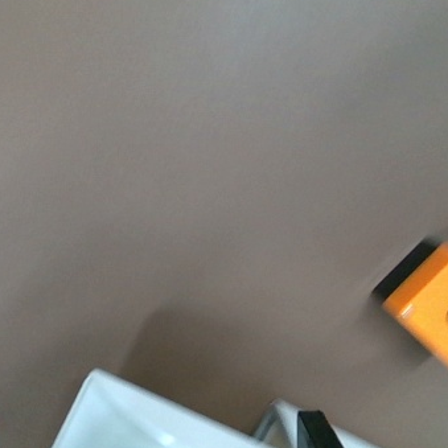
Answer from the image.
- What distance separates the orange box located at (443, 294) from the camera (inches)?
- 16.3 inches
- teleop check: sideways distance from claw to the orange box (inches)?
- 9.0 inches right
